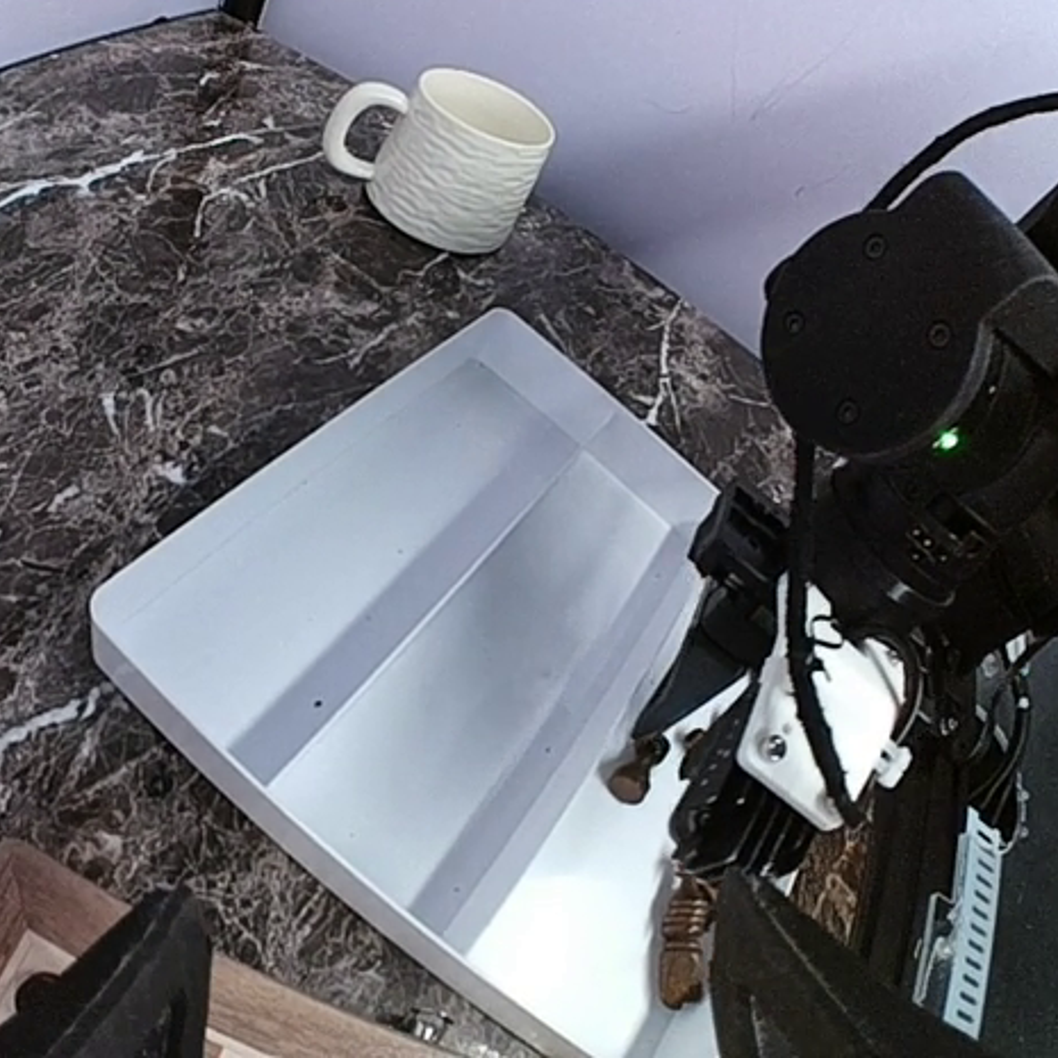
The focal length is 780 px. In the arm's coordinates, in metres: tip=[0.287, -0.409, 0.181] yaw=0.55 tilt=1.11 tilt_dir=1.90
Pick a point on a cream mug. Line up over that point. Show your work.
Cream mug: pixel (451, 151)
Going straight down, the gripper lands at: (266, 976)
Offset right in the picture ≈ 0.042 m
Offset up in the picture ≈ 0.403 m
Picture right, in the arm's axes = (cos(yaw), sin(yaw)) = (cos(0.55), sin(0.55)) = (0.853, 0.523)
Picture up, in the arm's axes = (-sin(yaw), cos(yaw)) = (-0.523, 0.853)
Move = offset right × picture right + offset up × picture up = 0.042 × (0.853, 0.523) + 0.403 × (-0.523, 0.853) = (-0.175, 0.366) m
Target = tip + move = (0.287, -0.409) + (-0.175, 0.366) = (0.112, -0.043) m
Distance to move = √((-0.175)² + 0.366²) = 0.406 m
Lined up before moving (within 0.02 m)? 0.406 ≥ 0.02, so no
